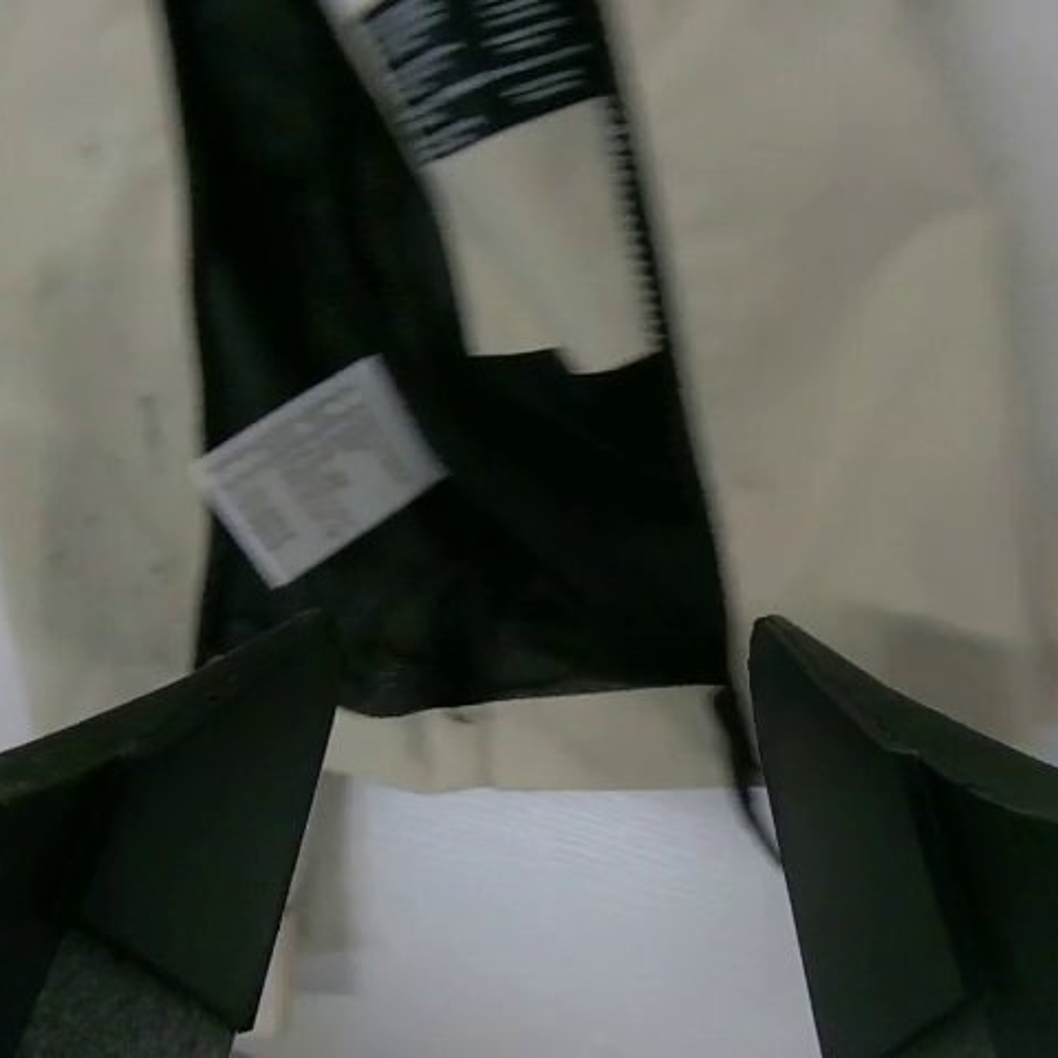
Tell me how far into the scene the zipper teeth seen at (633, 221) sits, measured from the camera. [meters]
0.196 meters

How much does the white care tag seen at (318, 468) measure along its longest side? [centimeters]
5.9 centimeters

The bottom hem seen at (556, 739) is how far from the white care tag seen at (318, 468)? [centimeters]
10.2 centimeters

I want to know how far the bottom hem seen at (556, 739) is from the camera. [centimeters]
24.9 centimeters

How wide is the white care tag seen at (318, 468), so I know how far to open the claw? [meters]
0.042 meters

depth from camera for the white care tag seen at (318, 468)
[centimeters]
24.1 centimeters

